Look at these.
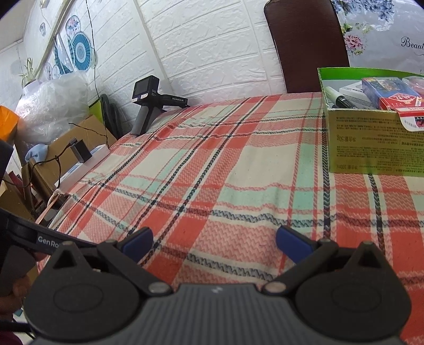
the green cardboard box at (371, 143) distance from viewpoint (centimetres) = 13.2
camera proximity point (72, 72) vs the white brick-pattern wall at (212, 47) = white brick-pattern wall at (212, 47)
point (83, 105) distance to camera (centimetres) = 63.2
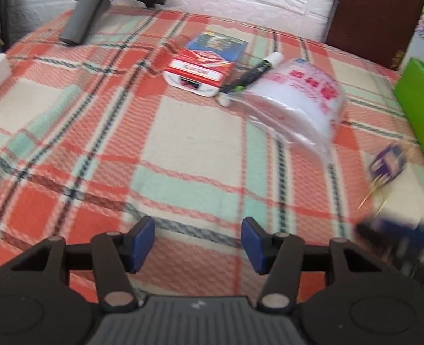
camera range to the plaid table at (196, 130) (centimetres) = 21.4
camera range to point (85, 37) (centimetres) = 29.3
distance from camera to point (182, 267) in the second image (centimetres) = 14.8
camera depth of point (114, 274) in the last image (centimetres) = 7.1
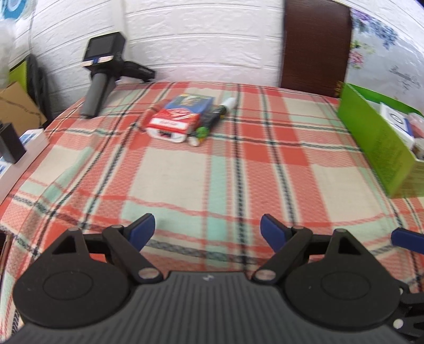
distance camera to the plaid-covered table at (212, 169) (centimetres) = 21.0
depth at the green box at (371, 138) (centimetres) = 20.7
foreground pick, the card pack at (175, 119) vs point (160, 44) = card pack at (175, 119)
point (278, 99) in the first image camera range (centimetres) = 39.9
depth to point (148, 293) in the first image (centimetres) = 5.2
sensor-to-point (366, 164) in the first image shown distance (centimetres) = 14.8
